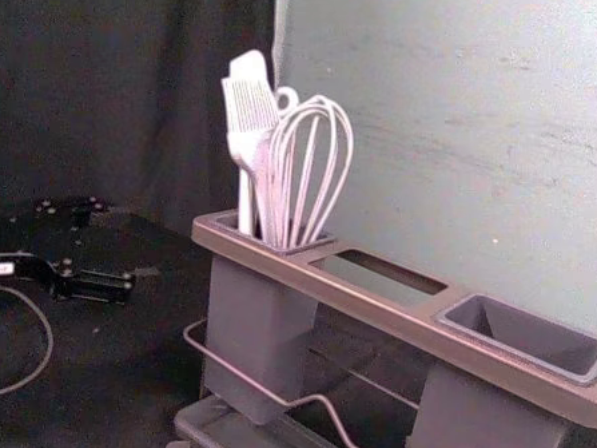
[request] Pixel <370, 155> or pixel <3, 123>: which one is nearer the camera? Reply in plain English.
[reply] From the camera's viewpoint, the closer of pixel <370, 155> and pixel <3, 123> is pixel <3, 123>.
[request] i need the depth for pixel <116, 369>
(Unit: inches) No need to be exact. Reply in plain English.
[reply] From the lens, pixel <116, 369> is about 17in away.
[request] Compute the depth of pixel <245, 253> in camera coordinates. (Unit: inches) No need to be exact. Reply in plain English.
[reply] In camera coordinates, pixel <245, 253> has a depth of 12in.
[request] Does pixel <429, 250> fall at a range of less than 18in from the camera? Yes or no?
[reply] no
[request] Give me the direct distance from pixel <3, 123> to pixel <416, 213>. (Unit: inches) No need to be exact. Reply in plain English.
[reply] Pixel <3, 123> and pixel <416, 213> are 25in apart.
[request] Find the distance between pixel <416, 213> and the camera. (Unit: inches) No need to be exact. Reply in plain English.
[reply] The distance from the camera to pixel <416, 213> comes out to 33in.
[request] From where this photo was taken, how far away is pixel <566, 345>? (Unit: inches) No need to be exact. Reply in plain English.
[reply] The camera depth at pixel <566, 345> is 10in.
